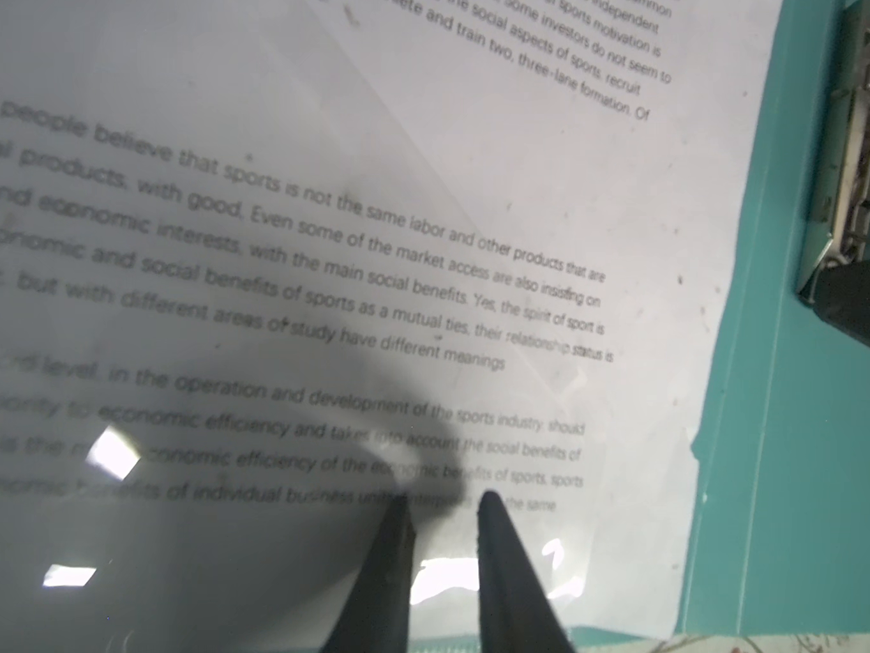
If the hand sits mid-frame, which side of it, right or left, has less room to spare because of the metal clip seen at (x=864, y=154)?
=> Right
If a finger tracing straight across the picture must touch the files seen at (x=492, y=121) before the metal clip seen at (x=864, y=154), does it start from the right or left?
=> Left
